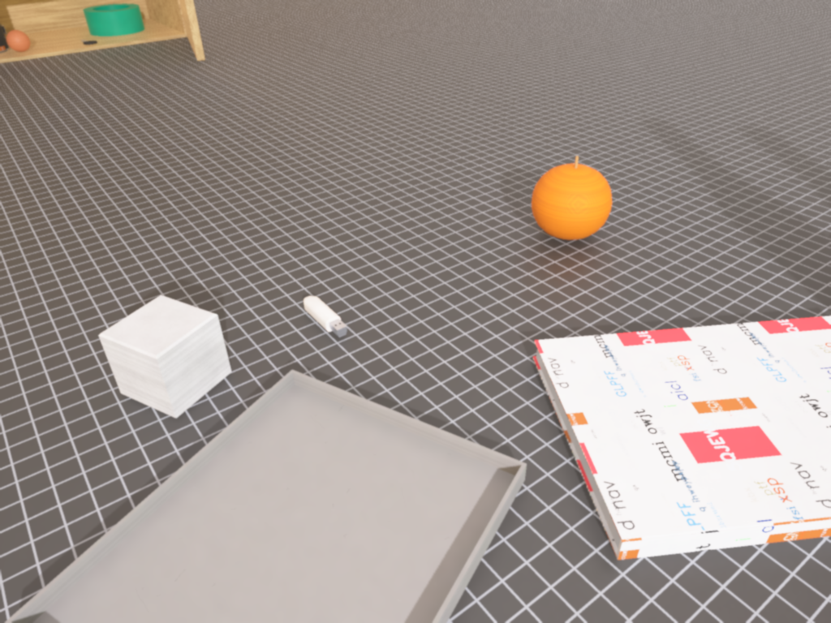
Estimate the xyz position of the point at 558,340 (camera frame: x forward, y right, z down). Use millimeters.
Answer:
(416, 96, 19)

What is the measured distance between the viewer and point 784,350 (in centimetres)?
40.2

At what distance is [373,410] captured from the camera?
37.2cm

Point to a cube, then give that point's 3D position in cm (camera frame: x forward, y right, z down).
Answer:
(166, 354), at (36.0, -14.5, 2.5)

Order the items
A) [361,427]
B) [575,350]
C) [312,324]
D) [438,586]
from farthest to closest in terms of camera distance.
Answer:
1. [312,324]
2. [575,350]
3. [361,427]
4. [438,586]

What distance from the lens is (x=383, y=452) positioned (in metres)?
0.353

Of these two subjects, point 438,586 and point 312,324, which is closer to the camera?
point 438,586

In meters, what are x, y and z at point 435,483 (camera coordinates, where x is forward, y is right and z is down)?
(0.334, 0.011, 0.092)

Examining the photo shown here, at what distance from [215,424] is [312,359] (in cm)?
7.9

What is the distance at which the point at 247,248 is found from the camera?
56.0 cm

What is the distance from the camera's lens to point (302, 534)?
0.309 meters

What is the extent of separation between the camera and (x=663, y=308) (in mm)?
470

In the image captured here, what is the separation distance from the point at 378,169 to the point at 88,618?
0.537 metres

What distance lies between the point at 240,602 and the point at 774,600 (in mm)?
241

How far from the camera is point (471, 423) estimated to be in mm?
375

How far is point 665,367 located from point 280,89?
809 mm

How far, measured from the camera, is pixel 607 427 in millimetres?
349

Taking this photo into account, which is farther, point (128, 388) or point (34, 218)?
point (34, 218)
